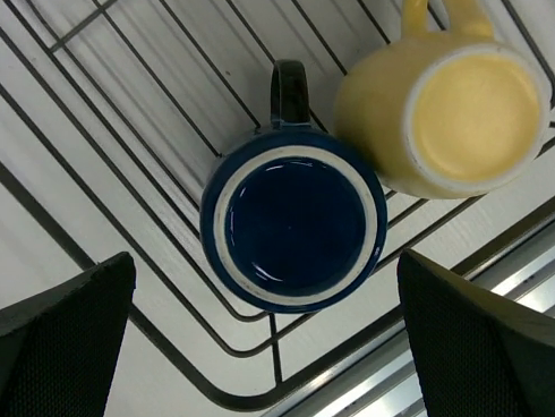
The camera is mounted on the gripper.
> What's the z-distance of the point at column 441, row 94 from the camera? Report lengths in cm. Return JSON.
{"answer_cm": 16.4}
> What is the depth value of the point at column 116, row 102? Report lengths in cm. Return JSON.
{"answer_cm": 27.8}
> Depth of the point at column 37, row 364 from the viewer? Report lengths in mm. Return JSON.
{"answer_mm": 87}
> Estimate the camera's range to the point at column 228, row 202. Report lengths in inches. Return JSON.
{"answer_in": 7.2}
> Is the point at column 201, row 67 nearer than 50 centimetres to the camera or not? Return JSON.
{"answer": true}
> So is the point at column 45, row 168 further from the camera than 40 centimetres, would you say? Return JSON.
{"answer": false}
